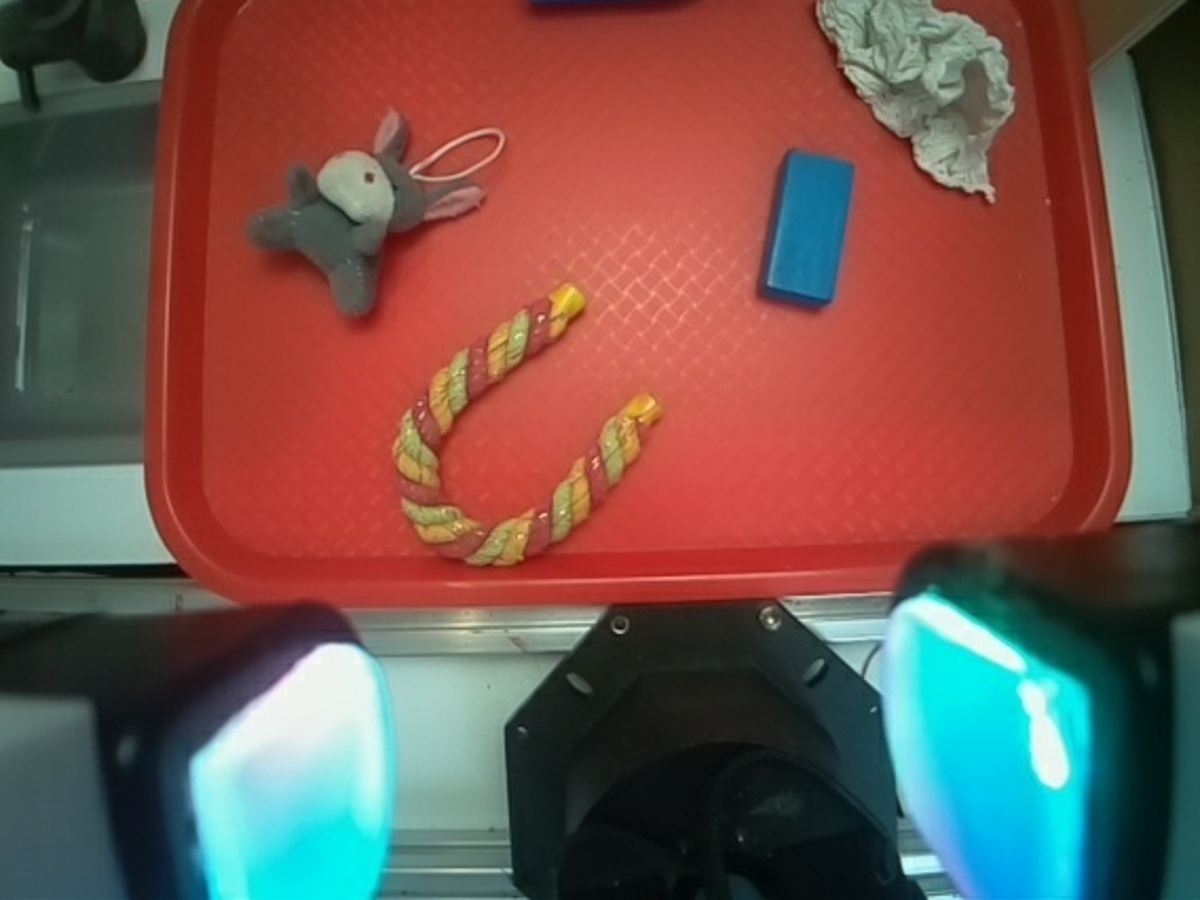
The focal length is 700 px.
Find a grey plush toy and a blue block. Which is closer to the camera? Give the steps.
Grey plush toy: pixel (349, 212), depth ≈ 25.3 cm
Blue block: pixel (810, 227), depth ≈ 27.9 cm
Comparison: 25.3 < 27.9
Answer: grey plush toy
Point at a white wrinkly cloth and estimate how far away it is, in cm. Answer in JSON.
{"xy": [913, 45], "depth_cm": 28.7}
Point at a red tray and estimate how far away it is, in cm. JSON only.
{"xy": [634, 98], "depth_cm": 29.6}
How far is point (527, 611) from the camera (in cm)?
27.2
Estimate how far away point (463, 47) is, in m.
0.296
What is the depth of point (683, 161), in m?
0.294
